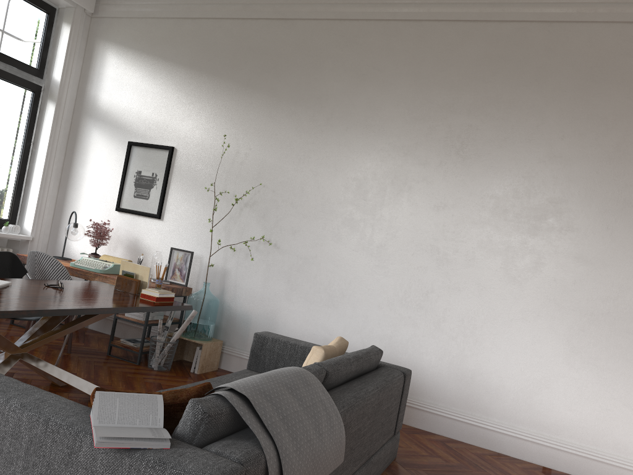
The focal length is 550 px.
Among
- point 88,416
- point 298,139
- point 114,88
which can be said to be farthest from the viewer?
point 114,88

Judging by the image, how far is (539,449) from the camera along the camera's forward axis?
4.44 metres

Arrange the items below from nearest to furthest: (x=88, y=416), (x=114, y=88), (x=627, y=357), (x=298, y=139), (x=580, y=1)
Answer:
(x=88, y=416)
(x=627, y=357)
(x=580, y=1)
(x=298, y=139)
(x=114, y=88)

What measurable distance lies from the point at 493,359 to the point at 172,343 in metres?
2.86

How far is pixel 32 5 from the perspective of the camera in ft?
20.6

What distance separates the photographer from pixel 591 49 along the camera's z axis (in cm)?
454

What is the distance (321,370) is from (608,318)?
9.08 feet

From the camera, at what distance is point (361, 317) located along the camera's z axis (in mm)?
5107

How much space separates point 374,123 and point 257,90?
4.45 ft

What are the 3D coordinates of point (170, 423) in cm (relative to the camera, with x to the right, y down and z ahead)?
(-54, 64, 202)

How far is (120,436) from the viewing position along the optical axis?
1673 mm

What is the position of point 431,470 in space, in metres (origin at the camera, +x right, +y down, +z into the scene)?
(0.80, 1.55, 3.82)

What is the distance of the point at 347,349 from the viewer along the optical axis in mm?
5134

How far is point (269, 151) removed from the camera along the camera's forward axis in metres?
5.61

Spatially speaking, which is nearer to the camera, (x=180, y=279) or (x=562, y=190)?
(x=562, y=190)

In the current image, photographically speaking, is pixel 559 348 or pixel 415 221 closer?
pixel 559 348

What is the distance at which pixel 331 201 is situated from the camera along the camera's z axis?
531cm

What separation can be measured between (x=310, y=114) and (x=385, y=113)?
78 cm

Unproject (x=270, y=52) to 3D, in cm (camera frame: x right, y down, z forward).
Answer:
(-48, -204, 570)

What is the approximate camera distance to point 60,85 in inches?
255

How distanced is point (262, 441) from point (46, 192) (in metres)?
5.65

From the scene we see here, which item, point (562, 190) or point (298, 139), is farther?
point (298, 139)

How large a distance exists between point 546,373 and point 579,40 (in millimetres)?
2781
